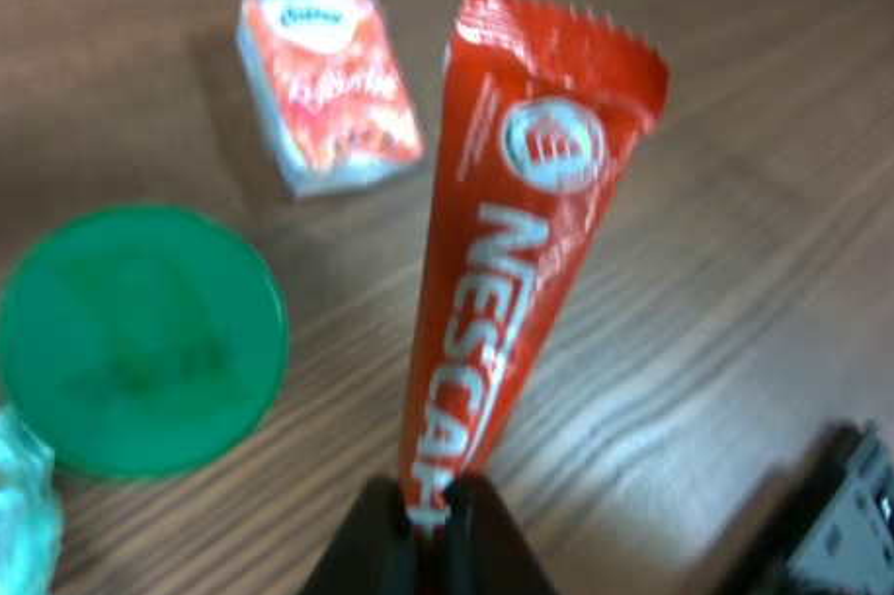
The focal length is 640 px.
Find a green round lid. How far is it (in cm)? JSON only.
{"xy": [141, 340], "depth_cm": 15.0}
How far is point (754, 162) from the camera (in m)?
0.396
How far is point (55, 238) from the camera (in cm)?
14.3
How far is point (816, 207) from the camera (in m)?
0.421
